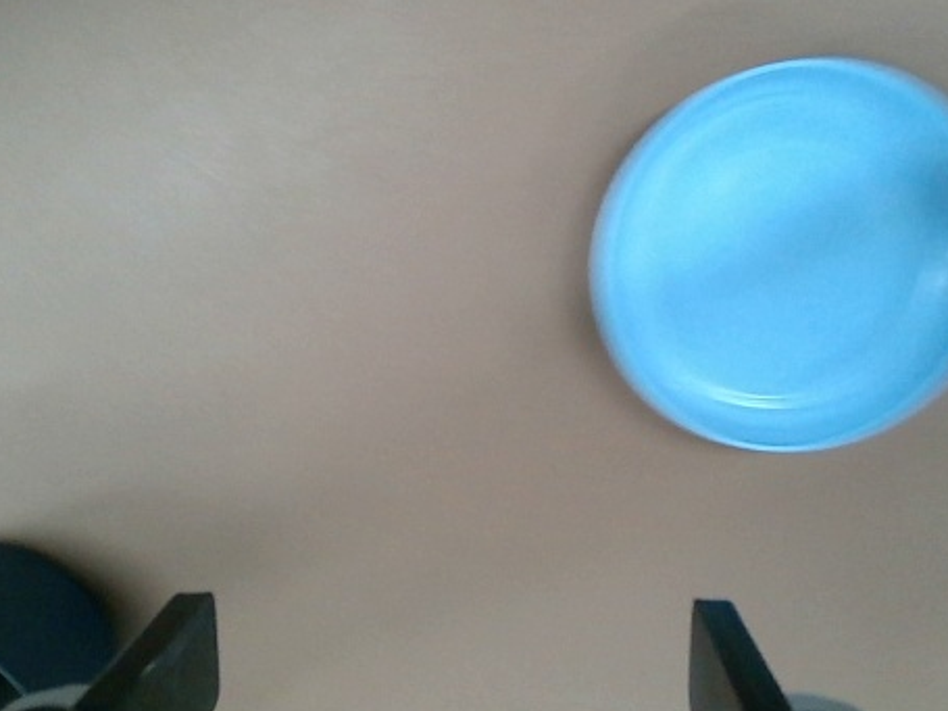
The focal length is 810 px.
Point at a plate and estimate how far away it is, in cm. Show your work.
Location: (803, 242)
Edges: (801, 61), (801, 449)
Apparent span = 449 − 61 = 388 px
Real span ≈ 20.0 cm
Distance = focal length × real span ÷ apparent span = 810 × 20.0 ÷ 388 = 41.8 cm
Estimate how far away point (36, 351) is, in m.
0.469
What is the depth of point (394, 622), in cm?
50.0
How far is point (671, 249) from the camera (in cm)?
41.8
